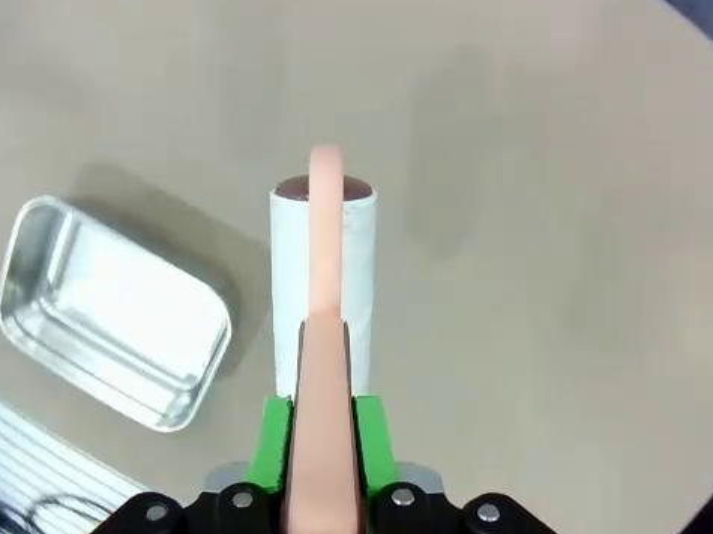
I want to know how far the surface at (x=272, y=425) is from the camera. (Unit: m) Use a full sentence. Looking through the camera, the surface at (x=272, y=425) is about 0.133 m away.
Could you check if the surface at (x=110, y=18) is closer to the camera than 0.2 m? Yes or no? no
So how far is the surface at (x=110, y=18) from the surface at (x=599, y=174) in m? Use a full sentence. As the crow flies, the surface at (x=110, y=18) to the surface at (x=599, y=174) is 0.391 m.
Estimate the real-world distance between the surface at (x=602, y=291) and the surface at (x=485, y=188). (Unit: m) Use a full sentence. The surface at (x=485, y=188) lies at a distance from the surface at (x=602, y=291) of about 0.127 m.
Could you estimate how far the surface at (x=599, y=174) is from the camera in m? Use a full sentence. From the lens, the surface at (x=599, y=174) is about 0.379 m away.
